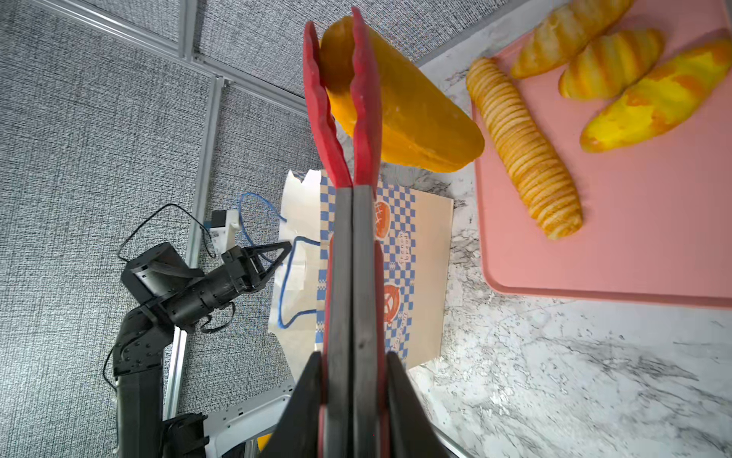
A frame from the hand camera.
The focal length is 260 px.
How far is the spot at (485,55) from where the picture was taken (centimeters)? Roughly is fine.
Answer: 48
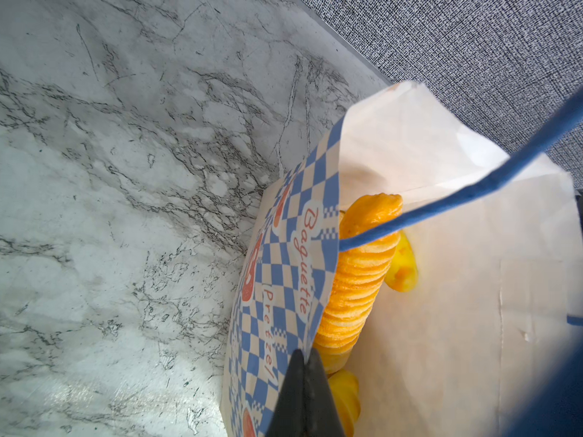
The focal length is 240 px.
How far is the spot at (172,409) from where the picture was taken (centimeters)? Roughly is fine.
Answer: 28
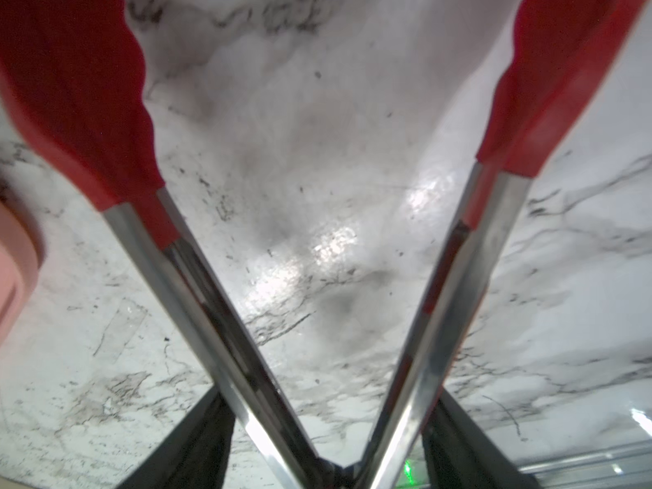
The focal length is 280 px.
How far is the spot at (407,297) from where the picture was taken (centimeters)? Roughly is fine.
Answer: 12
